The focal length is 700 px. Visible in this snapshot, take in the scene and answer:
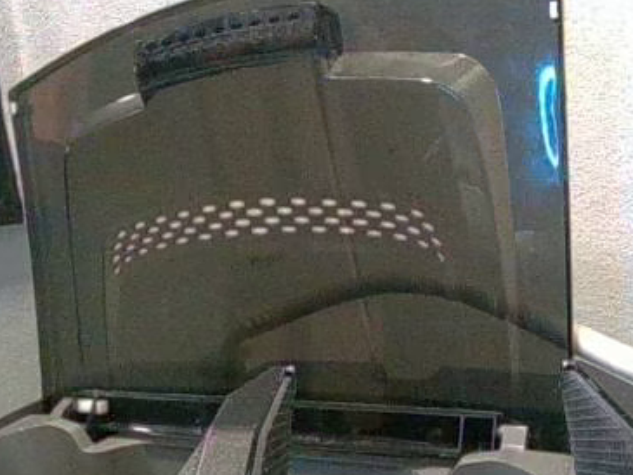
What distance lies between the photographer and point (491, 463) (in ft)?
1.249

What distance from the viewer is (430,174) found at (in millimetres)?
430

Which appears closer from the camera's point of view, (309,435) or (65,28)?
(309,435)

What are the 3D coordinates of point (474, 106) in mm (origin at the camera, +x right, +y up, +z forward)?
(93, 77, 413)

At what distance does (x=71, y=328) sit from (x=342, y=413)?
24.9 centimetres

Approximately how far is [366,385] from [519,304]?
0.122 m

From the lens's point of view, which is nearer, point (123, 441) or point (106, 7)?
point (123, 441)

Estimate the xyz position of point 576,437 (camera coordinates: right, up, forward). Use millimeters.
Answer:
(40, -30, 102)

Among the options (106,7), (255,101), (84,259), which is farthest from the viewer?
(106,7)

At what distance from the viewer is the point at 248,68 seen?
46.7 cm

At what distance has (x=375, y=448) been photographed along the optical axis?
1.430ft

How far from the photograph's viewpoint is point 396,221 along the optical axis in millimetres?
446

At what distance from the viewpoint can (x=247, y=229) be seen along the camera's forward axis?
19.68 inches

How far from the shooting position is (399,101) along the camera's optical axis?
43.1 cm

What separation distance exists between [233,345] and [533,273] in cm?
22.9

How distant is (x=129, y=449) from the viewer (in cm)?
51.4

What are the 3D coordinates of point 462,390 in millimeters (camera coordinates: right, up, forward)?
(92, -96, 429)

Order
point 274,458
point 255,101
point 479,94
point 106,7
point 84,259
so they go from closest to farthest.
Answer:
point 274,458, point 479,94, point 255,101, point 84,259, point 106,7

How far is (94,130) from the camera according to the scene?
535 millimetres

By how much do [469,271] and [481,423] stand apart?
0.304 feet

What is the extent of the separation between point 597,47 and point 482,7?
0.157m

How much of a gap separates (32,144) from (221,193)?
169mm

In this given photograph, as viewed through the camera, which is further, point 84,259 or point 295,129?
point 84,259
